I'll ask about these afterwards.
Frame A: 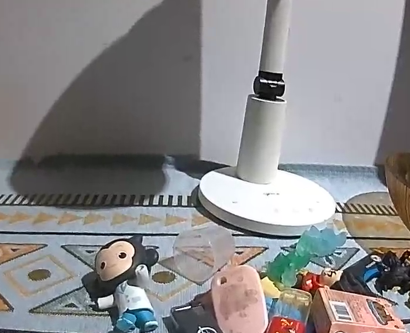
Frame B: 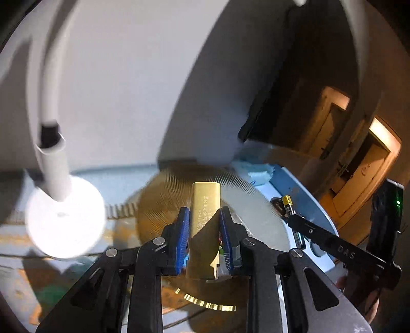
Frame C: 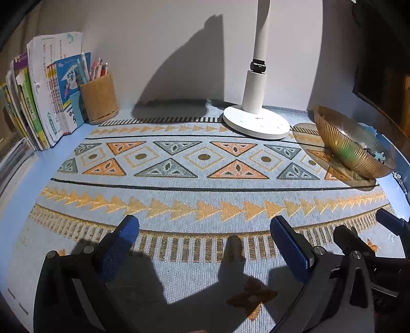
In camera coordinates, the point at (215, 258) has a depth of 0.127m.
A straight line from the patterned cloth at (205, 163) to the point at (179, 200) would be 0.071m long.
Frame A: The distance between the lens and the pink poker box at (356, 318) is 0.187m.
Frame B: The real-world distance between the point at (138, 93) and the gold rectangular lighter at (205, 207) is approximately 0.202m.
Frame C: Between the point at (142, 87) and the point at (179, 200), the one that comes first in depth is the point at (179, 200).
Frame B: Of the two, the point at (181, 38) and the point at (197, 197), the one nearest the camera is the point at (197, 197).
